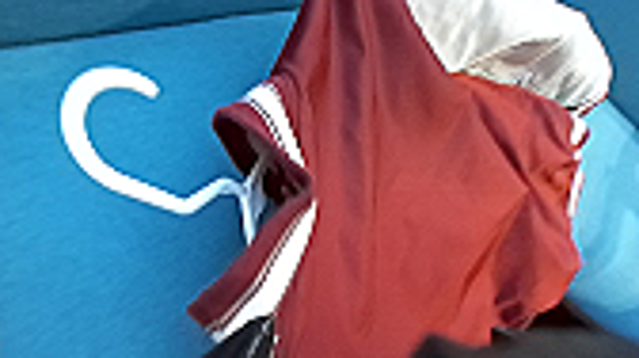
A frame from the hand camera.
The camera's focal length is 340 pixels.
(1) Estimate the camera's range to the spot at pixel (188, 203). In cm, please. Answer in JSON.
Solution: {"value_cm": 32.7}
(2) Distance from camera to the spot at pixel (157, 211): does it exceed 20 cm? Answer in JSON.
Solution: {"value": true}
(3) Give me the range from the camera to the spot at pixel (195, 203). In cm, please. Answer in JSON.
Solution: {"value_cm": 33.0}
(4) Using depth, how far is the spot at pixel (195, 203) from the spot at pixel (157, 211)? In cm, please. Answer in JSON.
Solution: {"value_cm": 3.4}
